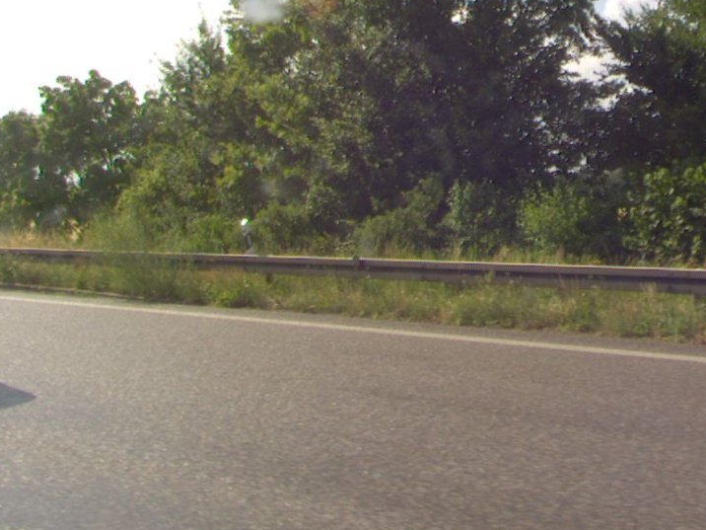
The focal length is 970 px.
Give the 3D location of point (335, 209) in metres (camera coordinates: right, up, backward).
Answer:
(-0.33, 1.14, -20.85)

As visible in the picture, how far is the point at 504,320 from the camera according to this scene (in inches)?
510

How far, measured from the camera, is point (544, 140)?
63.0ft

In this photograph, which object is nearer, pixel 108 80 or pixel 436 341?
pixel 436 341

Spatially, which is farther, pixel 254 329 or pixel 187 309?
pixel 187 309

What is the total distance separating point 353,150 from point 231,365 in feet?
35.1

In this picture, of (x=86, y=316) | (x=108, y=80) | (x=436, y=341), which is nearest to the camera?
(x=436, y=341)

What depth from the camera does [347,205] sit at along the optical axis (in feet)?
64.8

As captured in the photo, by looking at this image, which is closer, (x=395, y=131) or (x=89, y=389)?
(x=89, y=389)

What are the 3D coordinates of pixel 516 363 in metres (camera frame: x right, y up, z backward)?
(1.61, -0.94, -9.46)

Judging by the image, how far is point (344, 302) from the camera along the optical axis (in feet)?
49.7

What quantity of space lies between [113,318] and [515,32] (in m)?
8.74

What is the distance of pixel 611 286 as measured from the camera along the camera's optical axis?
12244 millimetres

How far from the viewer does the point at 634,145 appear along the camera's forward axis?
58.1 feet

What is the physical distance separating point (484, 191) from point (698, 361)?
861 cm

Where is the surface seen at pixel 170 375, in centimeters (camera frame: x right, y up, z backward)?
(-160, -94, -911)

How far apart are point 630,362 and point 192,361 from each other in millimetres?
4342

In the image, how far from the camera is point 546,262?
517 inches

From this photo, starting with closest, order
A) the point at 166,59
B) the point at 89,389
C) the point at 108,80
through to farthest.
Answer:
the point at 89,389 < the point at 166,59 < the point at 108,80

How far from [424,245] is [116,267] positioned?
5469 millimetres

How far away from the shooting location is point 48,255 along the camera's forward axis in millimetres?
21719

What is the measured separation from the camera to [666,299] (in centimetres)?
1195

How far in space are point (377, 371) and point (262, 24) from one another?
601 inches
